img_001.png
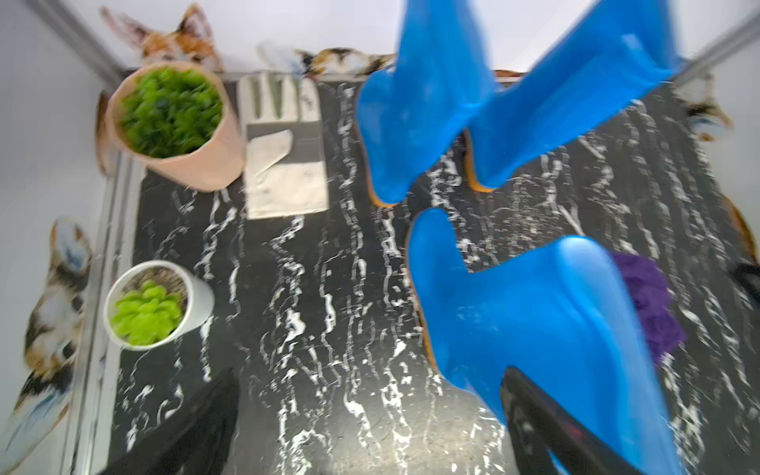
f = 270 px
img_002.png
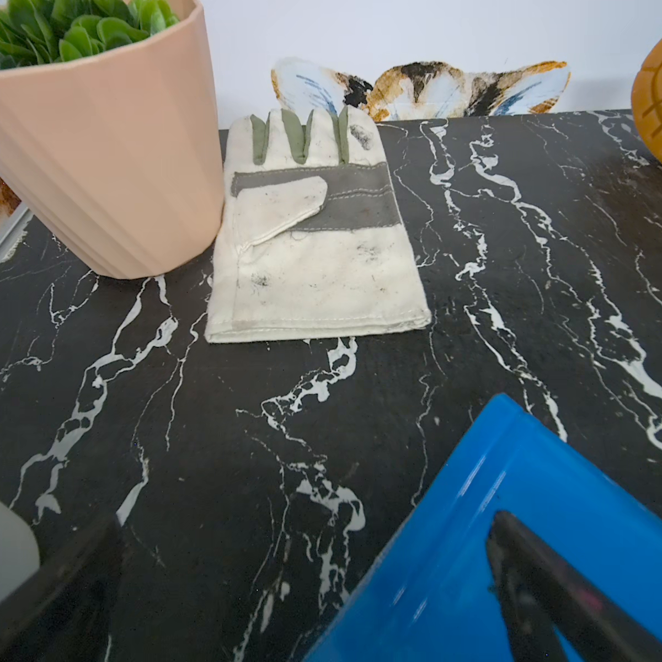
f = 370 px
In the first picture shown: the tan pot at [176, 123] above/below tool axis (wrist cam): Up 5cm.
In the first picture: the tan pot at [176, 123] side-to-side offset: Left 24cm.
